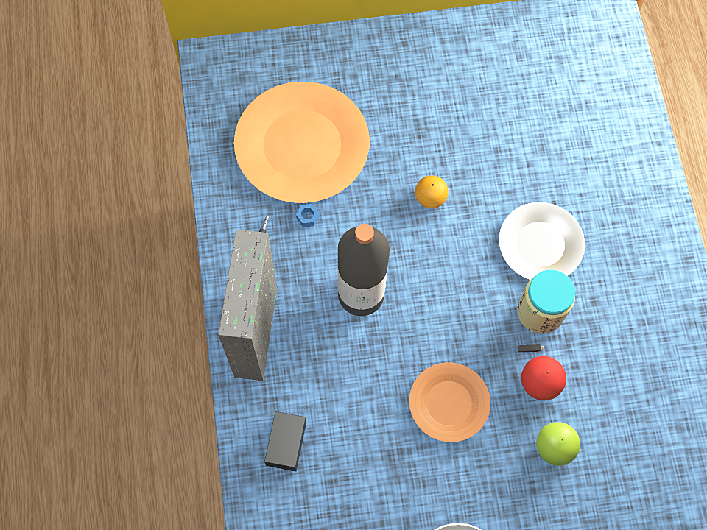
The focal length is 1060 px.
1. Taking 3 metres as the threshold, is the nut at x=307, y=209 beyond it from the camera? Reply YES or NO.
NO
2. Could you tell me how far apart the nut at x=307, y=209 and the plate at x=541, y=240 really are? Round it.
0.5 metres
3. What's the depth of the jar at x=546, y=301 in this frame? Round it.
1.9 metres
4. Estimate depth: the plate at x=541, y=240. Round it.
2.0 metres
